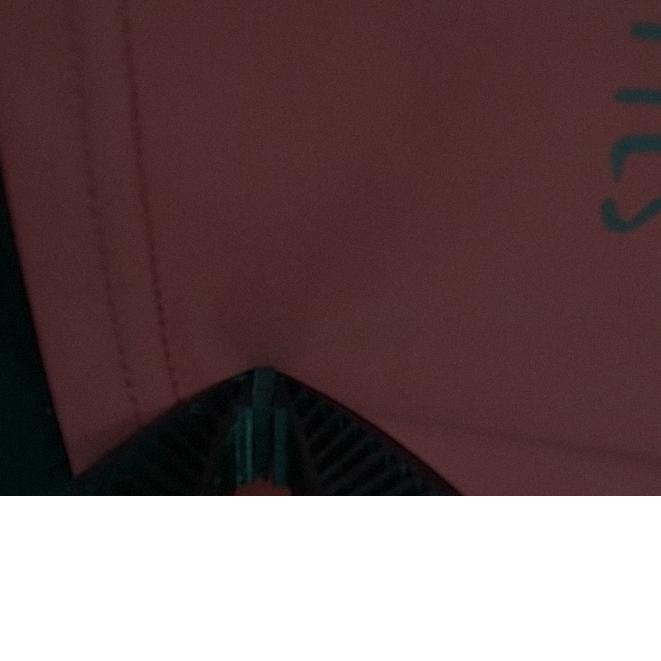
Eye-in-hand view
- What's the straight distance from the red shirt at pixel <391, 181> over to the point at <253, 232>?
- 0.024 meters.
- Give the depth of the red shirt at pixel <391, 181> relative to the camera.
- 0.120 meters.
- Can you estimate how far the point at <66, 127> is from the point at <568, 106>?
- 0.080 meters.
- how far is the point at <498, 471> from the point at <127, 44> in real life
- 0.109 meters.
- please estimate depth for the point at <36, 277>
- 0.117 meters.
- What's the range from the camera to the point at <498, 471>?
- 0.149 meters.
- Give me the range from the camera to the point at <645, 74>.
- 0.122 meters.
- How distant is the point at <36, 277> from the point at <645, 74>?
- 0.106 meters.
